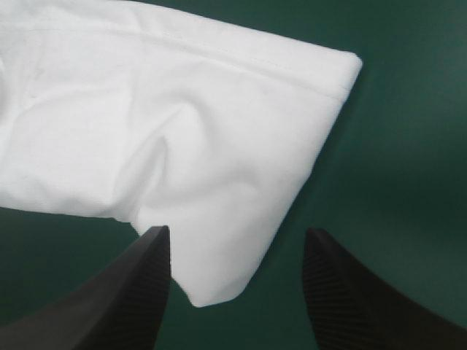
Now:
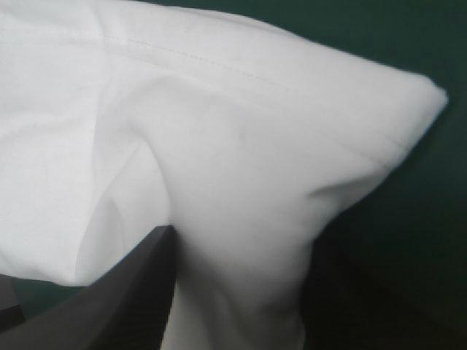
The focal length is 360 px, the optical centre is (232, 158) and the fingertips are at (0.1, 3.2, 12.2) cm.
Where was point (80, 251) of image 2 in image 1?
[117, 182]
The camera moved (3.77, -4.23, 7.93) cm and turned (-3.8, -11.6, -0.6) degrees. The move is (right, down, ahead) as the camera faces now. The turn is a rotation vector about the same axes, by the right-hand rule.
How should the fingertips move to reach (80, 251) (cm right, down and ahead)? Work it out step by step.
In image 1: (117, 182)
Lens distortion: small
With the camera's turn undone = (117, 182) rotated by (3.8, 11.6, 0.6) degrees = (193, 157)
Disparity in x = 193 - 80 = 113 px
Pixels from centre = 193 - 232 = -39 px
Depth = (focal length * move right - pixels from centre * move ahead) / disparity = (360 * 3.77 - (-39) * 7.93) / 113 = (1357.2 - (-309.27)) / 113 = 1666.47 / 113 = 14.7 cm
Right of the camera = (x - centre x) * depth / focal length = (80 - 232) * 14.7 / 360 = -6.2 cm
Down from the camera = (y - centre y) * depth / focal length = (251 - 158) * 14.7 / 360 = 3.8 cm
Offset = (right, down, depth) - fingertips = (-6.2, 3.8, 14.7) - (0.1, 3.2, 12.2) = (-6.3, 0.6, 2.5) cm
Between the fingers? no
